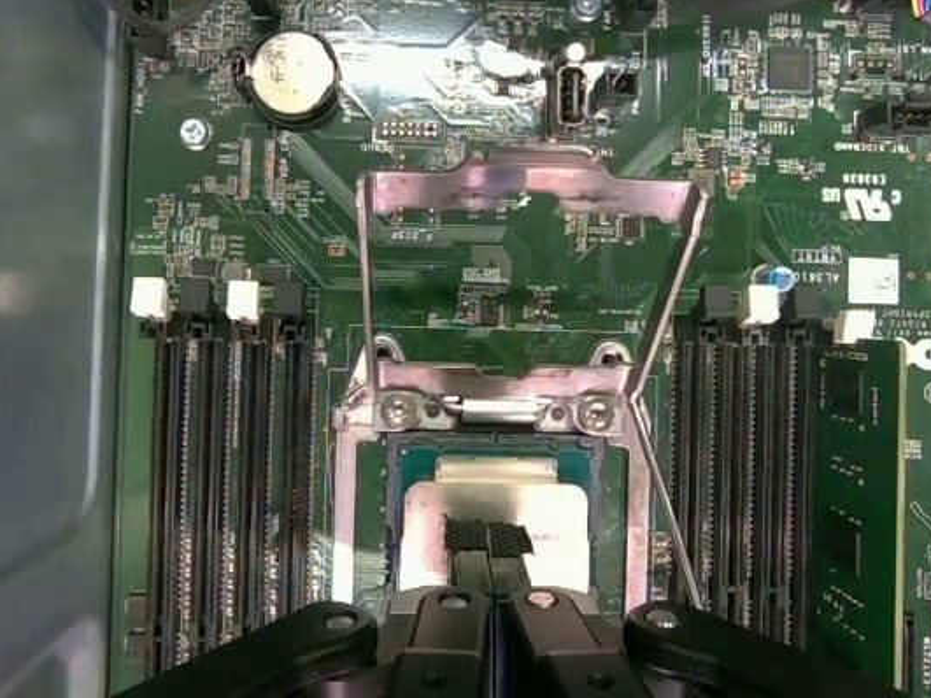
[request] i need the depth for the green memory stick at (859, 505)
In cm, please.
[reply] 14.9
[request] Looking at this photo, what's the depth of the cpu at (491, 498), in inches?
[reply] 6.3
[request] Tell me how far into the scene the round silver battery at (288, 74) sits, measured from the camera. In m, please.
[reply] 0.164
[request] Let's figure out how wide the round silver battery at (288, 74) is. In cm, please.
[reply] 2.3
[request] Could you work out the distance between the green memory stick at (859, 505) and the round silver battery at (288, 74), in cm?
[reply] 16.1
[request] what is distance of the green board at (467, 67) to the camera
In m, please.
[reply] 0.172
